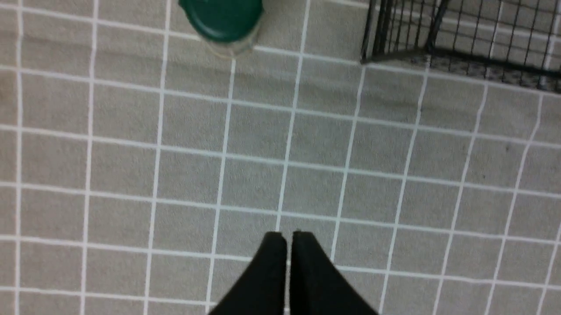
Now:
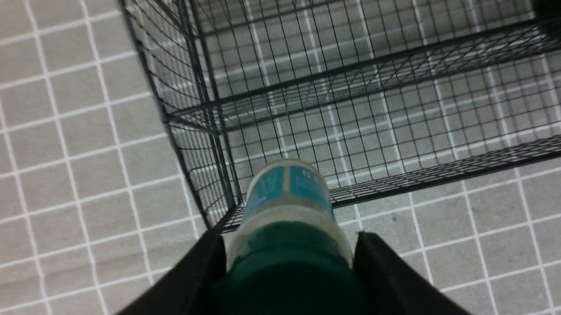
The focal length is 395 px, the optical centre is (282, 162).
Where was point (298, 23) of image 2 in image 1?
out of view
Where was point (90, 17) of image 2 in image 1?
out of view
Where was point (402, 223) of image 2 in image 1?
[511, 156]
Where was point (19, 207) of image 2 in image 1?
out of view
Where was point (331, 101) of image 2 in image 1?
out of view
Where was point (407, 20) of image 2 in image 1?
out of view
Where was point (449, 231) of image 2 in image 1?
[548, 181]
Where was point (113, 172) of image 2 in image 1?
out of view
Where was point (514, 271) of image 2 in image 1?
out of view
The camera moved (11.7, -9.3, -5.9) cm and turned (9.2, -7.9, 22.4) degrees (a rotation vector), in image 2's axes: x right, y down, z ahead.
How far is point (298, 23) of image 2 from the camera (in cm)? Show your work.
Same point in image 1: out of view, so can't triangulate
Estimated depth: about 36.9 cm
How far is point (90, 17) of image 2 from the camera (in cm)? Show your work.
Same point in image 1: out of view, so can't triangulate
Estimated depth: about 37.7 cm
